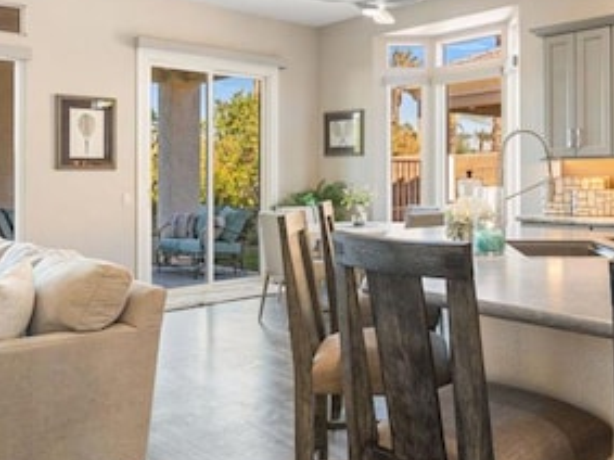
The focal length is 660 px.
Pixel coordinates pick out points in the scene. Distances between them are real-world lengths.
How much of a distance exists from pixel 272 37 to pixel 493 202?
18.5 ft

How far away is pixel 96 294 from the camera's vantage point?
281 cm

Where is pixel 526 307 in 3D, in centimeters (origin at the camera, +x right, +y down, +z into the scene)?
(51, 18, 148)

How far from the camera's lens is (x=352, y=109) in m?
7.55

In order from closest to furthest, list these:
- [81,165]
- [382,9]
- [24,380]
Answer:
[24,380], [382,9], [81,165]

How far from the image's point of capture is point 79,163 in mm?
6480

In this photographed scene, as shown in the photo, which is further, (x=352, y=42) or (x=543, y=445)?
(x=352, y=42)

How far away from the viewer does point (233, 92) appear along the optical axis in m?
7.49

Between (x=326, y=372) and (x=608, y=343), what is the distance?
0.95 m

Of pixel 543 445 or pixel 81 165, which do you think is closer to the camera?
pixel 543 445

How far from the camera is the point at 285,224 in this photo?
2309 mm

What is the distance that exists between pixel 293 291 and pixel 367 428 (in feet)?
2.47

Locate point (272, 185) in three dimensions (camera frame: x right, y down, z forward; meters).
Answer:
(-0.36, -0.53, 7.75)

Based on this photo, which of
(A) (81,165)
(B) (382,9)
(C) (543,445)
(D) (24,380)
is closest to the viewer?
(C) (543,445)

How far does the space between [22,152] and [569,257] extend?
5111mm

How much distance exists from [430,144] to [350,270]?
18.5 feet

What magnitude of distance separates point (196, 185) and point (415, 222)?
355 cm

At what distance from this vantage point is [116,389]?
288 centimetres

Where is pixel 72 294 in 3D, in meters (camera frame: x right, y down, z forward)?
(-0.89, 0.24, 2.78)

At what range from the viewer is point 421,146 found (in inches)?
278

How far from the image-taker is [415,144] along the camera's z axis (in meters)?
7.14

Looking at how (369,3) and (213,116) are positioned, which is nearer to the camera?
(369,3)

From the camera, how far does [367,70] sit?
24.1 feet
